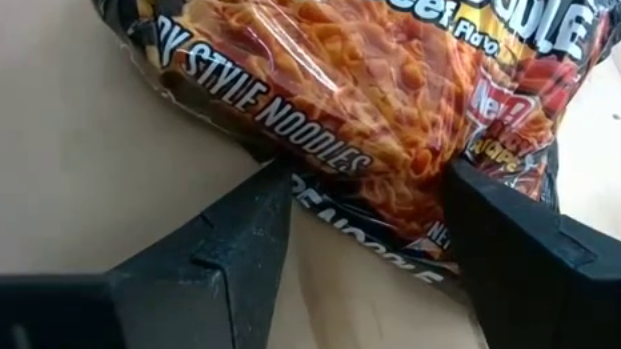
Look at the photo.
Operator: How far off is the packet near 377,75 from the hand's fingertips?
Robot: That's about 3.4 centimetres.
